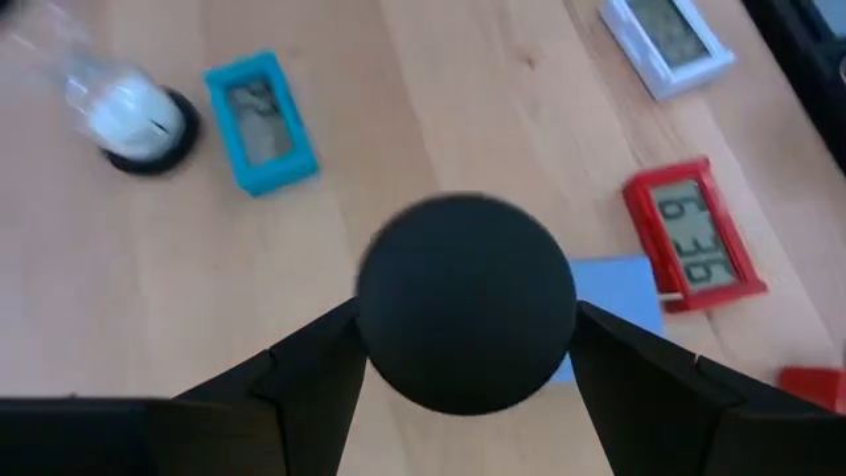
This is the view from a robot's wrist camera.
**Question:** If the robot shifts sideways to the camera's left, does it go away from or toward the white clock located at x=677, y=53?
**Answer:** away from

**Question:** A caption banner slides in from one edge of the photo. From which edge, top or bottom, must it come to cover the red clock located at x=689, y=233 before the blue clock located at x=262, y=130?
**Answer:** bottom

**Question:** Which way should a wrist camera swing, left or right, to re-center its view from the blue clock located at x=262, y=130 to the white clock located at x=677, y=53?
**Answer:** right

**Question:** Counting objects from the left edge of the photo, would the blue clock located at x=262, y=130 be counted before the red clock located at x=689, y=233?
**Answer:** yes

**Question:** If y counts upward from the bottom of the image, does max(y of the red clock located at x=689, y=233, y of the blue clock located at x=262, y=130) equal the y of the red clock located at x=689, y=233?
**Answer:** no

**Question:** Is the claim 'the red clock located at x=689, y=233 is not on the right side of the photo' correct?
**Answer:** no

